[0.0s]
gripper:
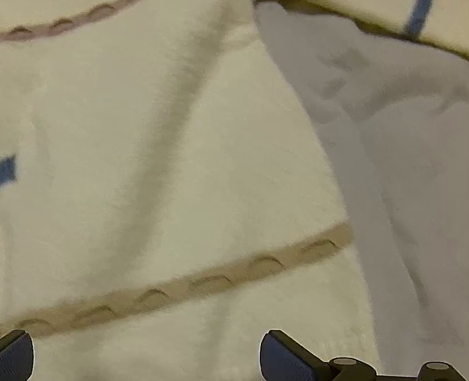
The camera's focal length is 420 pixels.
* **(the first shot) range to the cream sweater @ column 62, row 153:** 266mm
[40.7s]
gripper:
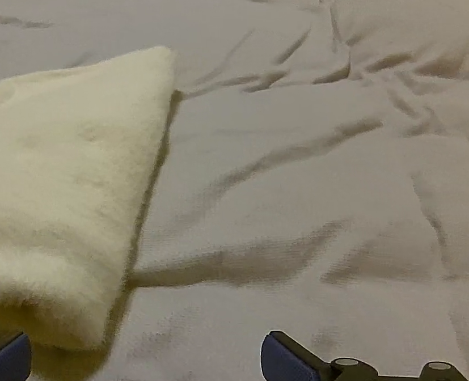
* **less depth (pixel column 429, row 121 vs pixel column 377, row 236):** pixel column 377, row 236
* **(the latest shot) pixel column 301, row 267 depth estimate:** 239mm
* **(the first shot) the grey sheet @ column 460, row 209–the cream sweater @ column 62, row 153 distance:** 305mm
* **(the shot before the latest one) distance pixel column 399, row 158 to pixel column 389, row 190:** 30mm
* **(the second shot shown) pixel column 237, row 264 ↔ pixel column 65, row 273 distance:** 99mm
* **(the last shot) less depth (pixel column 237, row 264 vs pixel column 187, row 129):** pixel column 237, row 264
